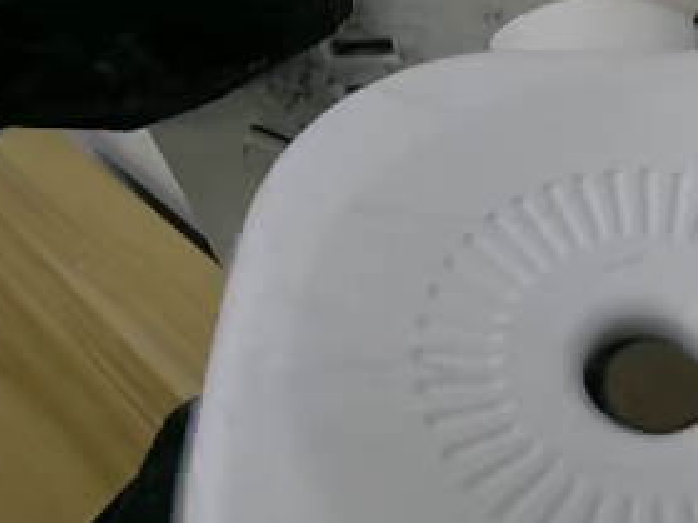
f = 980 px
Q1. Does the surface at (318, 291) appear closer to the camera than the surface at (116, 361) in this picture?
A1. yes

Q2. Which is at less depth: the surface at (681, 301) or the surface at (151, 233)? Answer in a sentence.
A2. Between the surface at (681, 301) and the surface at (151, 233), the lens is nearest to the surface at (681, 301).

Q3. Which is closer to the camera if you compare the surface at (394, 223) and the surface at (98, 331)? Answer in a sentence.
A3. Weighing the surface at (394, 223) against the surface at (98, 331) for camera distance, the nearer is the surface at (394, 223).

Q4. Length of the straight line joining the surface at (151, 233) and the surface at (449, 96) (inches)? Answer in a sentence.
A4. Measured in 3D, the distance from the surface at (151, 233) to the surface at (449, 96) is 16.3 inches.

